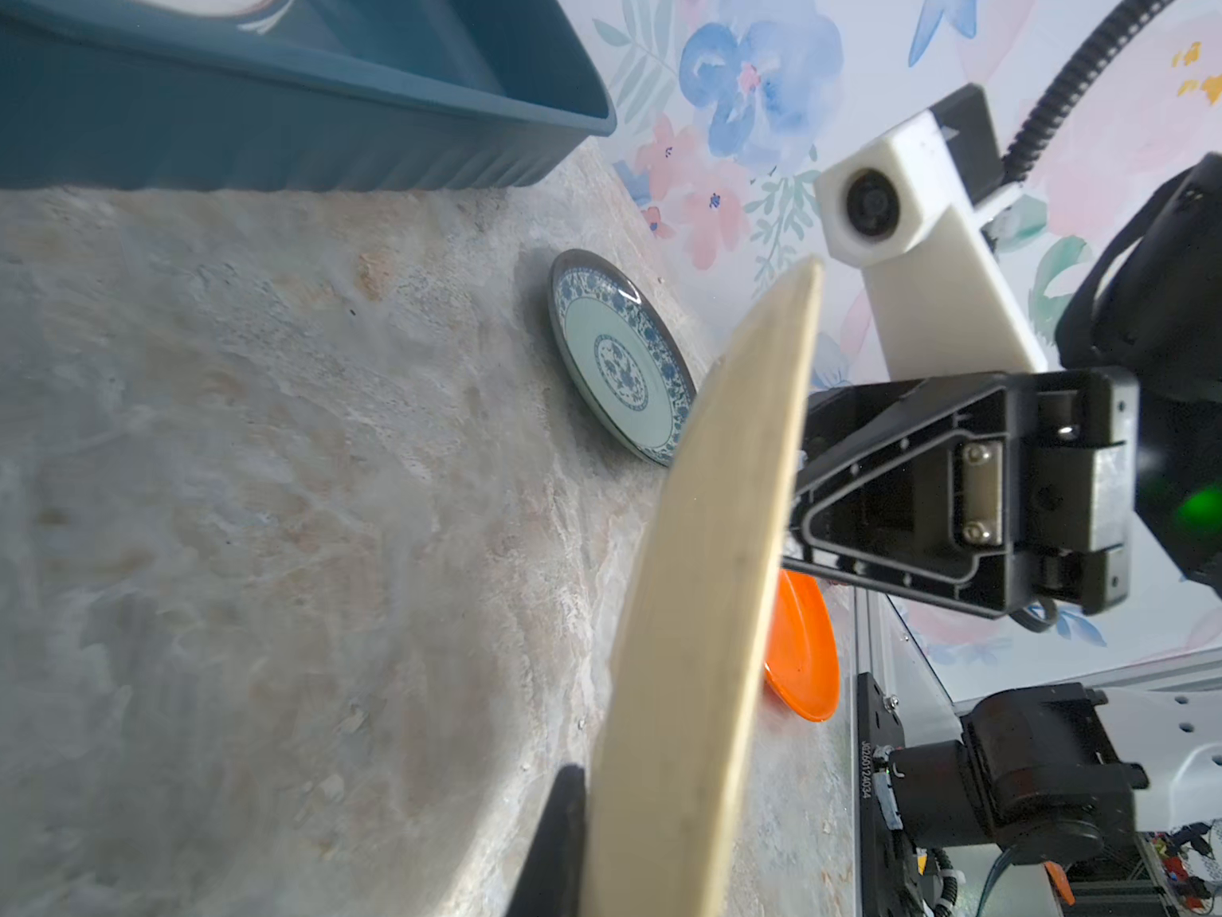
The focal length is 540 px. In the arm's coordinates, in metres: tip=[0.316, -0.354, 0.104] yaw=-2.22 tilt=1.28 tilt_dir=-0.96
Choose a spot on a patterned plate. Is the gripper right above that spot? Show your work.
Patterned plate: pixel (622, 357)
Going straight down, the gripper lands at: (373, 842)
Gap right in the picture ~ 0.092 m
Gap up in the picture ~ 0.269 m
Picture right, in the arm's axes = (cos(yaw), sin(yaw)) = (cos(-2.22), sin(-2.22)) = (-0.605, -0.797)
Picture up, in the arm's axes = (-sin(yaw), cos(yaw)) = (0.797, -0.605)
Move = gap right * picture right + gap up * picture up = 0.092 * (-0.605, -0.797) + 0.269 * (0.797, -0.605) = (0.159, -0.236) m
Target = tip + move = (0.316, -0.354) + (0.159, -0.236) = (0.475, -0.590) m
Distance to move = sqrt(0.159**2 + (-0.236)**2) = 0.285 m
Lined up (within 0.02 m)? 0.285 >= 0.02, so no
